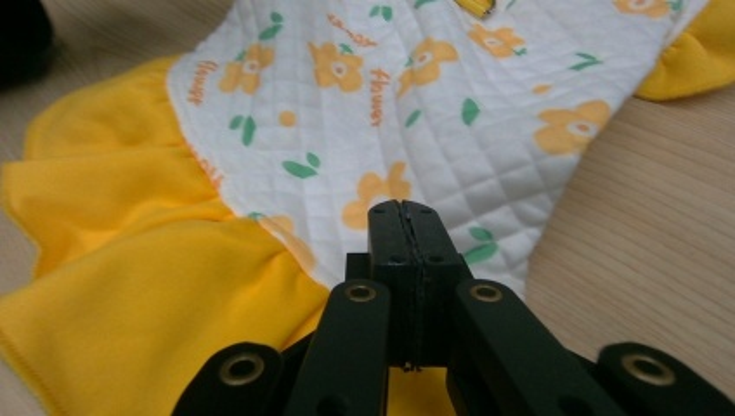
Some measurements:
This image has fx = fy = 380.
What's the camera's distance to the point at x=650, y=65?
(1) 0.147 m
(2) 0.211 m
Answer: 1
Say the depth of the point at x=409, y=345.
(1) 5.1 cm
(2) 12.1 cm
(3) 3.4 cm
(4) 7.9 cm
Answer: 4
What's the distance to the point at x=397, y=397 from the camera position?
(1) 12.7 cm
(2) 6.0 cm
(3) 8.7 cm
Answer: 3
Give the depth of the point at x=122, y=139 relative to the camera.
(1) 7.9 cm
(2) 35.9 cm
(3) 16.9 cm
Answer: 3
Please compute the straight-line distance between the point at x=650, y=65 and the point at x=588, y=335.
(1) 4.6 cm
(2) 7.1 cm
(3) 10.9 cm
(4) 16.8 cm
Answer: 3
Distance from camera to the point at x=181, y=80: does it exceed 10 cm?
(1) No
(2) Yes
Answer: 2
